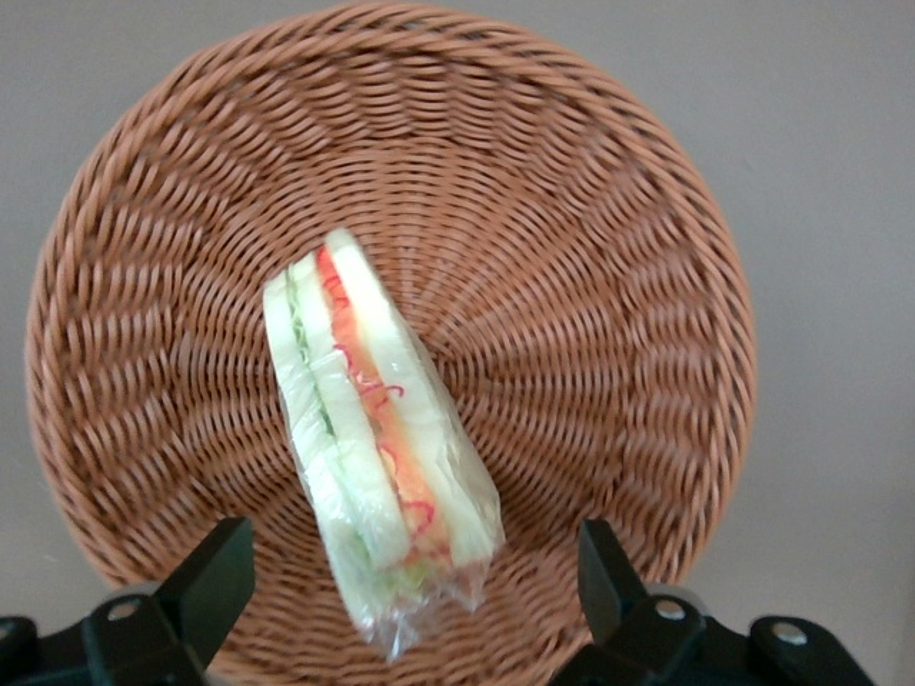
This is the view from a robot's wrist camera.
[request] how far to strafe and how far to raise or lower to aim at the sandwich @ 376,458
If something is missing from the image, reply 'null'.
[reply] Left by 1.5 centimeters; up by 1.6 centimeters.
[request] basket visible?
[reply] Yes.
